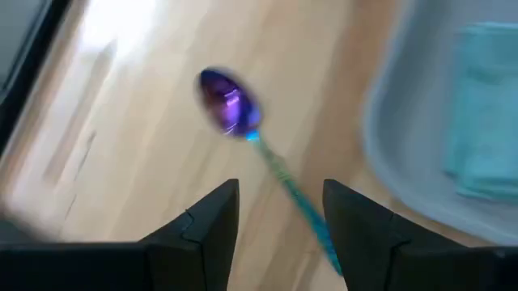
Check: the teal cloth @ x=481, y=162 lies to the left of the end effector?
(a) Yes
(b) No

b

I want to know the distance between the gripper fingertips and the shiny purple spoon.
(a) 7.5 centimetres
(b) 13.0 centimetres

b

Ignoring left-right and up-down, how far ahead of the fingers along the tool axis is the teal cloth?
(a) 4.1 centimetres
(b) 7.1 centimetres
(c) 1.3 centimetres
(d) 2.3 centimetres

b

